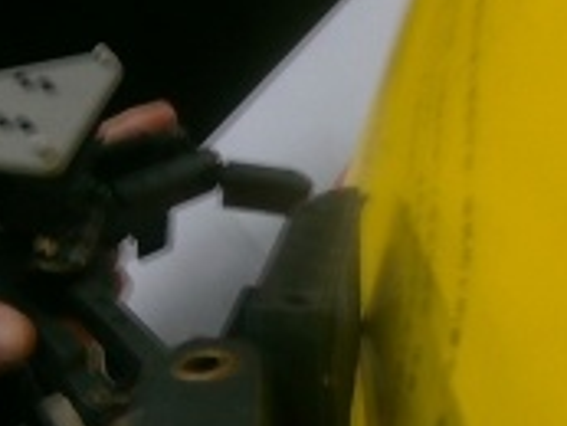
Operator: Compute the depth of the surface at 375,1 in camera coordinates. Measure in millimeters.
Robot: 440mm, roughly.
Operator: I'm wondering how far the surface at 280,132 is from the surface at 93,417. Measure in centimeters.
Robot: Approximately 21.8cm.
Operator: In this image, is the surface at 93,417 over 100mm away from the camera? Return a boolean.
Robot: True
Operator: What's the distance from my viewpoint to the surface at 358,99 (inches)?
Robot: The camera is 15.1in from the surface at 358,99.
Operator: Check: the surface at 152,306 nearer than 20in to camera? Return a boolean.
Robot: True
